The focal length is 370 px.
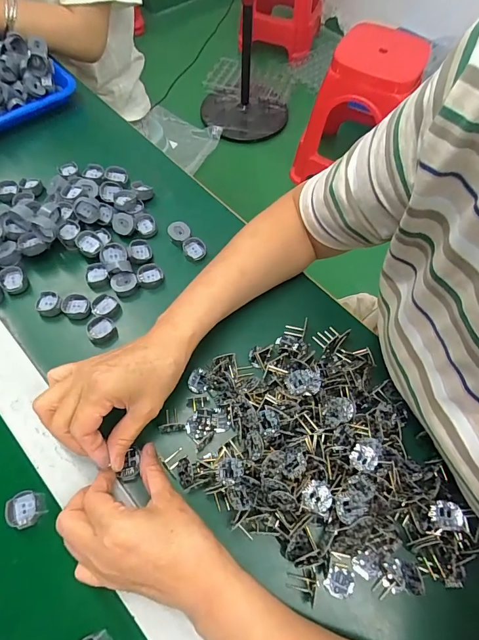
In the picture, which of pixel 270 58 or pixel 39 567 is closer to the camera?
pixel 39 567

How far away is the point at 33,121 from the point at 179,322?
0.424 meters

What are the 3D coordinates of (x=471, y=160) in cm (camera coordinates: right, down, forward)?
(14.6, -10.0, 23.4)

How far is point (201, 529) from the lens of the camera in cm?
27.9

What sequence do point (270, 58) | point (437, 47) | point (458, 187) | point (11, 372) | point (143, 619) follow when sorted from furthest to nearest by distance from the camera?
point (270, 58), point (437, 47), point (11, 372), point (143, 619), point (458, 187)

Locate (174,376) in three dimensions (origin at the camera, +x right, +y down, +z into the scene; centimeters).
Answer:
(-5.8, 5.0, 32.8)

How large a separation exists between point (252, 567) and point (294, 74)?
1.998 m

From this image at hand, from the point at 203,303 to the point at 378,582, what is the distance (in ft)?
0.931

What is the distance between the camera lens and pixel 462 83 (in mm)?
222

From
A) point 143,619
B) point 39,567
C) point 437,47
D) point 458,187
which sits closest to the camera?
point 458,187

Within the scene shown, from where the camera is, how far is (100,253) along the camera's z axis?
420mm

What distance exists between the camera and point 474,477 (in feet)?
0.939

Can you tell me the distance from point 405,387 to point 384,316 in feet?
0.239

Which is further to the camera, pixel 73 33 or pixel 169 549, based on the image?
pixel 73 33

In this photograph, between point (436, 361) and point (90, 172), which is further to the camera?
point (90, 172)

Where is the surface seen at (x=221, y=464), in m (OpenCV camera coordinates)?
(-0.016, 0.126, 0.323)

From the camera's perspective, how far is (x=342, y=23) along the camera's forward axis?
195.3cm

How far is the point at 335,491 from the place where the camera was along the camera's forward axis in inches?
12.77

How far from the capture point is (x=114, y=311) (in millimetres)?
411

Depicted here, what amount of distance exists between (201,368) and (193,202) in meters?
0.241

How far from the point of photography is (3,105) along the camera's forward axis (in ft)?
1.677

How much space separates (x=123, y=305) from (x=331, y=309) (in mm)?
240

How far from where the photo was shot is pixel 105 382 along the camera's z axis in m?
0.290
